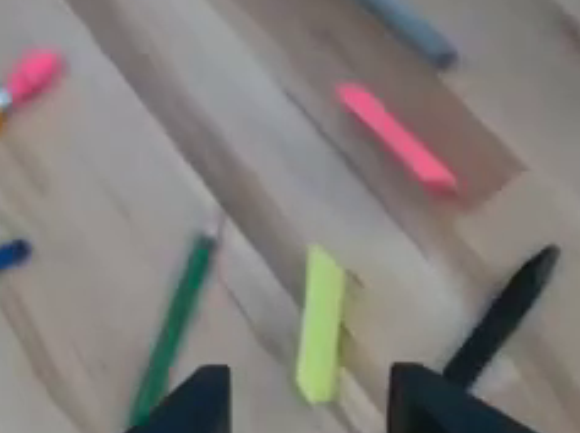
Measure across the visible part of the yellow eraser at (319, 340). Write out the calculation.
Actual span ≈ 4.8 cm
Opposite edges: (314, 402), (328, 256)
Span in pixels = √((328 − 314)² + (402 − 256)²) = 147 px
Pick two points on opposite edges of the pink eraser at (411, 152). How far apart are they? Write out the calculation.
Actual span ≈ 5.0 cm
Opposite edges: (342, 83), (451, 192)
Span in pixels = √((451 − 342)² + (192 − 83)²) = 154 px
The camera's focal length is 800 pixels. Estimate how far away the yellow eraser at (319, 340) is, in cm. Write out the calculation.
Depth = focal length × actual span / span in pixels = 800 × 4.8 / 147 = 26.1 cm
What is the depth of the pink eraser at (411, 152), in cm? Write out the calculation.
Depth = focal length × actual span / span in pixels = 800 × 5.0 / 154 = 26.0 cm
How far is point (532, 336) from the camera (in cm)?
25.0
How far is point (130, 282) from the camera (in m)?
0.30
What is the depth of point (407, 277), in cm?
26.6
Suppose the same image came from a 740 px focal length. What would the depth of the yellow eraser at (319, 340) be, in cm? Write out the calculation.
Depth = focal length × actual span / span in pixels = 740 × 4.8 / 147 = 24.2 cm
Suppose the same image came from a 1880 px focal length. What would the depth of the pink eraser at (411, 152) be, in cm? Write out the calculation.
Depth = focal length × actual span / span in pixels = 1880 × 5.0 / 154 = 61.0 cm
